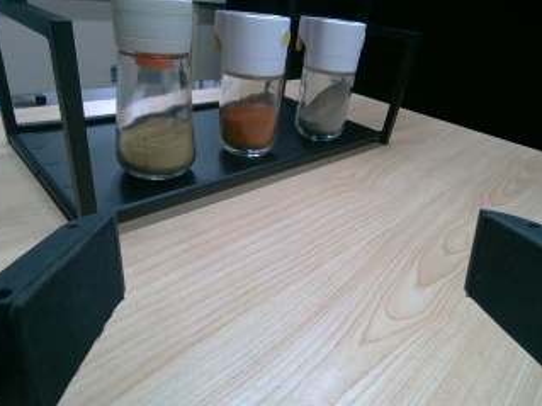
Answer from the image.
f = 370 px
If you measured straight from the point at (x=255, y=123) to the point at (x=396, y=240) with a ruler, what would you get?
I get 18.5 centimetres.
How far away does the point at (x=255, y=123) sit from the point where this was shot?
Looks like 39.5 centimetres.
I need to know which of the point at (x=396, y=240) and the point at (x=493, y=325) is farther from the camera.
That would be the point at (x=396, y=240).
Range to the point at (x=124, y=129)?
It's roughly 31.9 centimetres from the lens.
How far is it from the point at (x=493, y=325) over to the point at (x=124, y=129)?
My estimate is 32.3 centimetres.
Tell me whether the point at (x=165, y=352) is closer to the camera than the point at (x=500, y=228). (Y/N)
N
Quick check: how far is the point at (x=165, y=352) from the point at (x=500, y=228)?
Around 17.5 centimetres, point to point.
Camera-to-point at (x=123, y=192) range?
32.1 centimetres.
